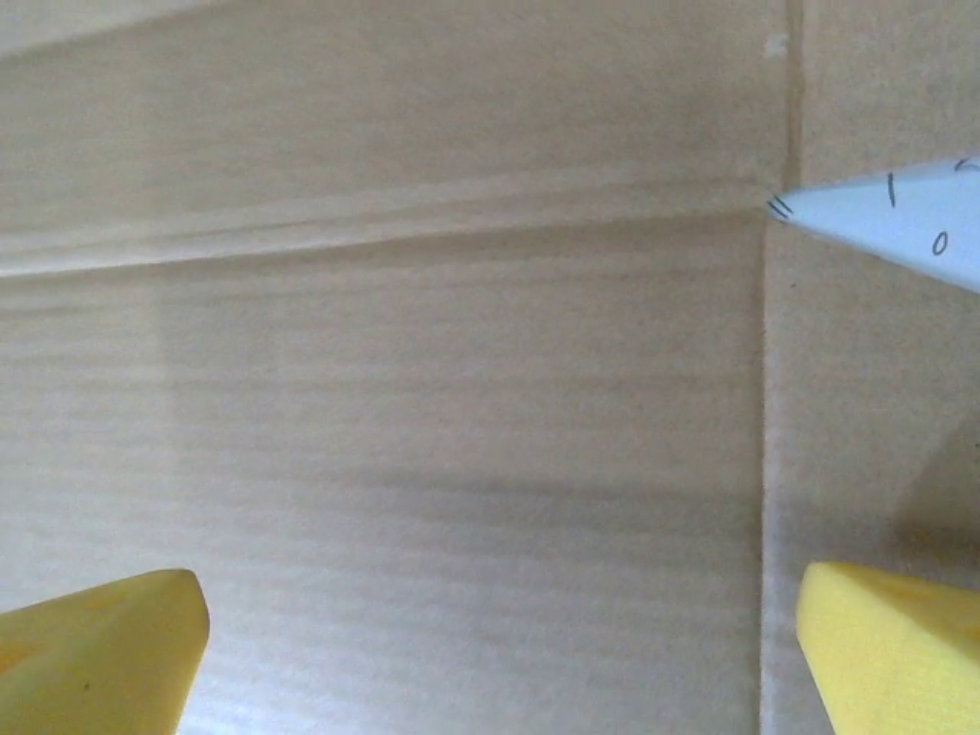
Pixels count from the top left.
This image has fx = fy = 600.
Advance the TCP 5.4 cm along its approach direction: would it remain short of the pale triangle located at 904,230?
No
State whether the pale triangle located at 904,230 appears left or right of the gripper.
Going by the photo, right.
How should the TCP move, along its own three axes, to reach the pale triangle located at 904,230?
It's 6.3 cm to the right, 5.2 cm up and 2.3 cm forward in the gripper's frame.
